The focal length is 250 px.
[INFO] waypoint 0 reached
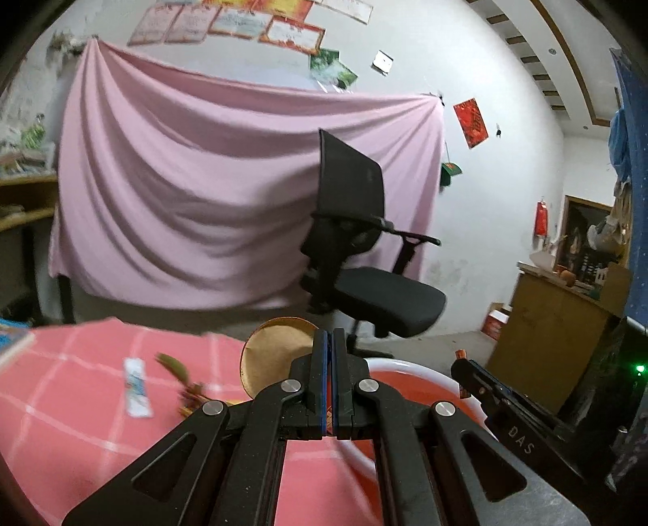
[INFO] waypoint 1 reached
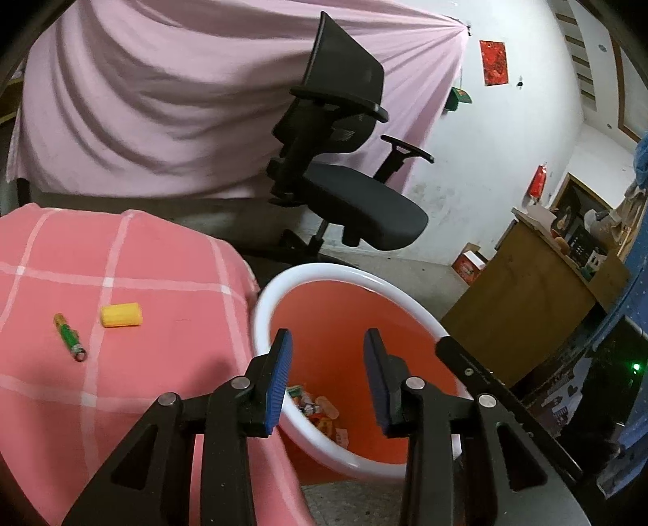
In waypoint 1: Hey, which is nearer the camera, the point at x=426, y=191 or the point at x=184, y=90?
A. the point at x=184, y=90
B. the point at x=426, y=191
A
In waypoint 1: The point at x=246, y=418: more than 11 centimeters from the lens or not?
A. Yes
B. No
B
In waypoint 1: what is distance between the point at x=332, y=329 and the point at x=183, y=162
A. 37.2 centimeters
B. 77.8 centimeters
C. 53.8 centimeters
B
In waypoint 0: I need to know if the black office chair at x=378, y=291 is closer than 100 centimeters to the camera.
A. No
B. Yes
B
